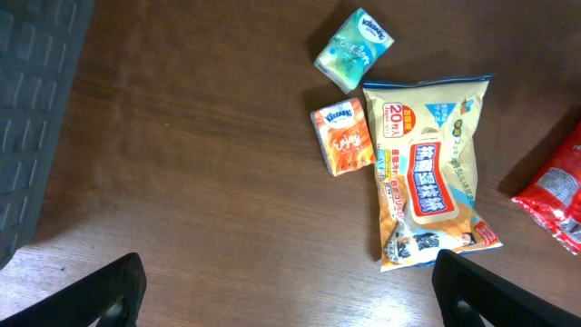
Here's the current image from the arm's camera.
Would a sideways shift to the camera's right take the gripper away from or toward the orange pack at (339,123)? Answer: Toward.
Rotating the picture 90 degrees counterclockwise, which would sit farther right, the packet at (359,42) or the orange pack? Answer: The orange pack.
